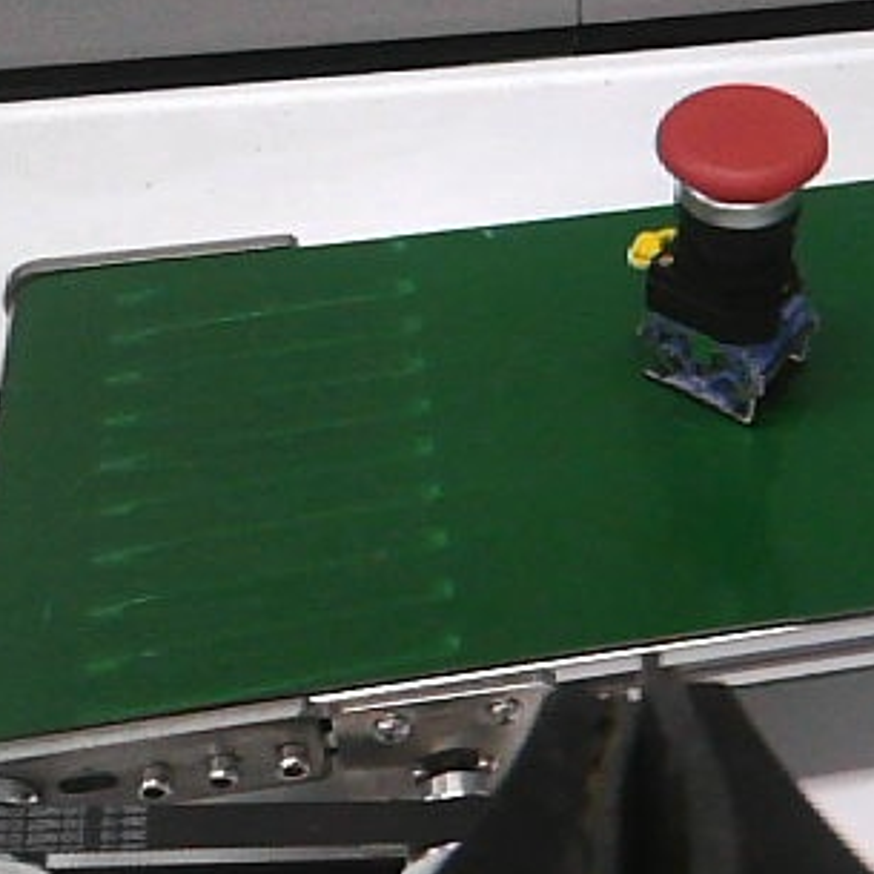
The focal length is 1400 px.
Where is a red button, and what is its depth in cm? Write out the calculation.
Position in the image: (746, 144)
Opposite edges: (657, 144), (826, 144)
Size in the image = 826 − 657 = 169 px
Physical size ≈ 3.6 cm
Depth = focal length × physical size / size in the image = 1400 × 3.6 / 169 = 29.8 cm
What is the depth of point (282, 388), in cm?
36.3
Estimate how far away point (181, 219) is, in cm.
51.4
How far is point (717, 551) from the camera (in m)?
0.328
